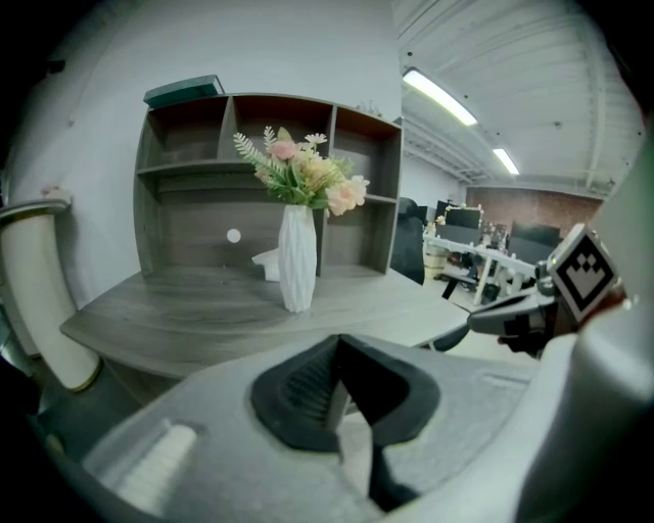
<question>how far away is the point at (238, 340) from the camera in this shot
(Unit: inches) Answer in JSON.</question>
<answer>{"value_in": 8.2}</answer>
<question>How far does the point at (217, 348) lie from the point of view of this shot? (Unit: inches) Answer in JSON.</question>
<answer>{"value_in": 7.2}</answer>
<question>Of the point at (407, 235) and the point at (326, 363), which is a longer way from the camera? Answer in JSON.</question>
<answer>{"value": "point at (407, 235)"}</answer>
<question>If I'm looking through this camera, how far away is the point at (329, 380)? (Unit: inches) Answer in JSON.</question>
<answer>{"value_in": 3.4}</answer>
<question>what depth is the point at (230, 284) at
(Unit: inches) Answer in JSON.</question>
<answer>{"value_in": 14.9}</answer>
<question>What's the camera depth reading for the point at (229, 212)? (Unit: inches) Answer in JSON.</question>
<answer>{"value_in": 18.5}</answer>
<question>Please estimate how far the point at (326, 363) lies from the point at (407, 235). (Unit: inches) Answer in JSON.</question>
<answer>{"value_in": 43.7}</answer>
